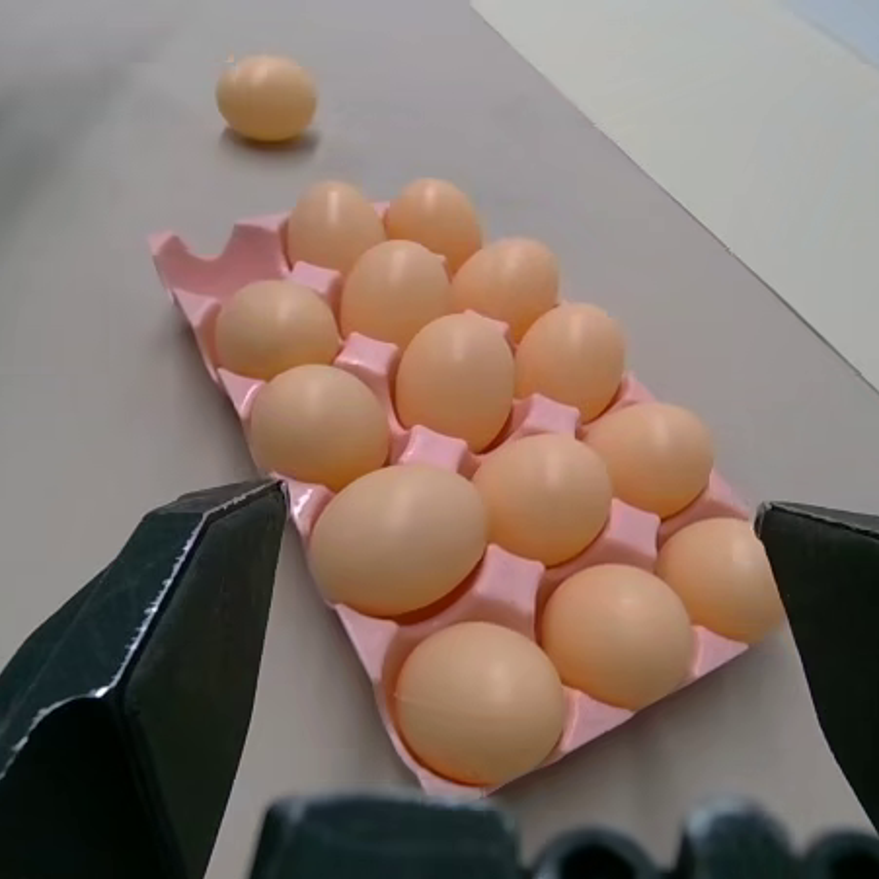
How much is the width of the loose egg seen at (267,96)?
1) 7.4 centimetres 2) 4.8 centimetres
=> 2)
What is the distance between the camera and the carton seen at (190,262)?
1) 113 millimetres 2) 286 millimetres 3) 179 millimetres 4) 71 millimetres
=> 2)
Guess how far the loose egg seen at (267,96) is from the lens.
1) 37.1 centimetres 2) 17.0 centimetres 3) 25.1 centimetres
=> 1)
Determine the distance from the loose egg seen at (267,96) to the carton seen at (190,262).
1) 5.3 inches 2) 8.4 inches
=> 1)
